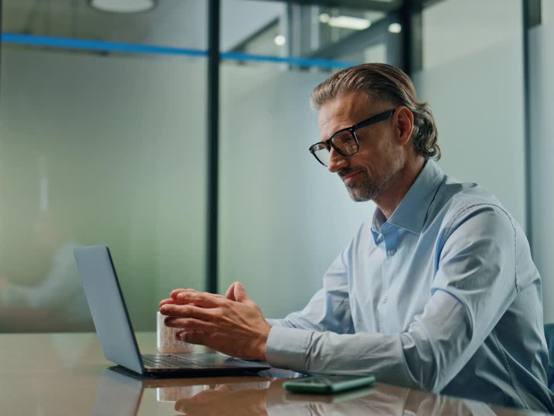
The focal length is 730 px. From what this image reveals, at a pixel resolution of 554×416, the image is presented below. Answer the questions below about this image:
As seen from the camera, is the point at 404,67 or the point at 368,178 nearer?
the point at 368,178

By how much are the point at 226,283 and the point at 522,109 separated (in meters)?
2.00

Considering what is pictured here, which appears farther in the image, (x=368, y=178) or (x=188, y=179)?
(x=188, y=179)

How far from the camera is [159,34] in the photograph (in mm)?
4310

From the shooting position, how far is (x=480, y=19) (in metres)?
4.31

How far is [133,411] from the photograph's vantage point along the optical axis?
0.97 m

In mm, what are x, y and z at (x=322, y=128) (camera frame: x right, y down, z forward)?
(109, -191, 1745)

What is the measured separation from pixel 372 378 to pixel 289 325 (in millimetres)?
646

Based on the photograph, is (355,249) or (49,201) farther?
(49,201)

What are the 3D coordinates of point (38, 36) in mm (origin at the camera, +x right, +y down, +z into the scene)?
(-1348, -970, 4134)

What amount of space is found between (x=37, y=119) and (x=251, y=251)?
1442mm

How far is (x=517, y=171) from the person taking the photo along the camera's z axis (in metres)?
4.12

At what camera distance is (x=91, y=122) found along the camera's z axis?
4160mm

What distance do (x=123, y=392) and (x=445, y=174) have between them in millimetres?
941

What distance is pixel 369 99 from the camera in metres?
1.68

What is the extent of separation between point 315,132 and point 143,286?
1.41 m

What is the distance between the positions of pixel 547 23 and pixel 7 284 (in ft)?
10.7

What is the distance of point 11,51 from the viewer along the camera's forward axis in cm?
409

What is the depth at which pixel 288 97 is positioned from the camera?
14.7 feet

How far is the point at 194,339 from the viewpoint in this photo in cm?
131

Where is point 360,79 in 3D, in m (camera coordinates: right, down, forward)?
(0.19, -0.30, 1.68)
